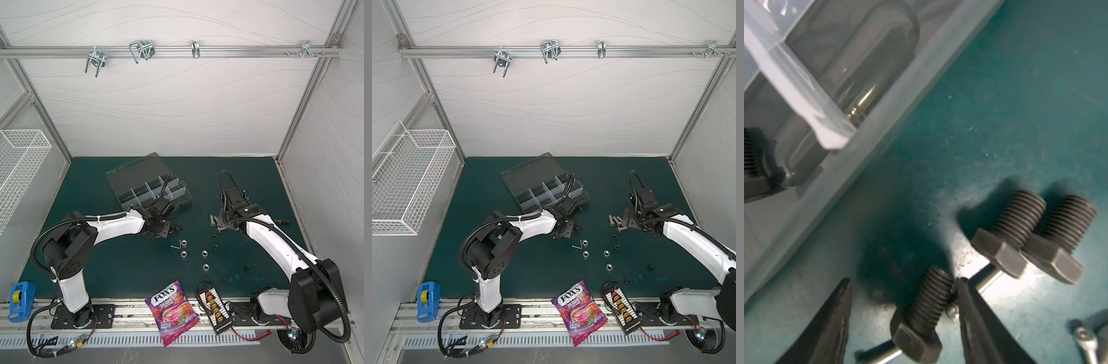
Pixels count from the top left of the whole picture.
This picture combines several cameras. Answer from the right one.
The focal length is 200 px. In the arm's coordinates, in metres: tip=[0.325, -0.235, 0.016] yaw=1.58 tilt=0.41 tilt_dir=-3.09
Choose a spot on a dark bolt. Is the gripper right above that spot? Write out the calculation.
Dark bolt: at (927, 312)
Spot straight below the gripper: (902, 284)
Error right in the picture ≈ 0.011 m
Error up in the picture ≈ -0.008 m
Picture right, in the arm's axes = (cos(yaw), sin(yaw)) = (cos(1.58), sin(1.58)) = (-0.009, 1.000)
Picture up, in the arm's axes = (-sin(yaw), cos(yaw)) = (-1.000, -0.009)
Move = error right * picture right + error up * picture up = 0.011 * (-0.009, 1.000) + (-0.008) * (-1.000, -0.009) = (0.008, 0.011) m
New position = tip + move = (0.325, -0.235) + (0.008, 0.011) = (0.333, -0.224) m
Length of the move = sqrt(0.008^2 + 0.011^2) = 0.014 m
Lined up (within 0.02 m)? 0.014 < 0.02, so yes
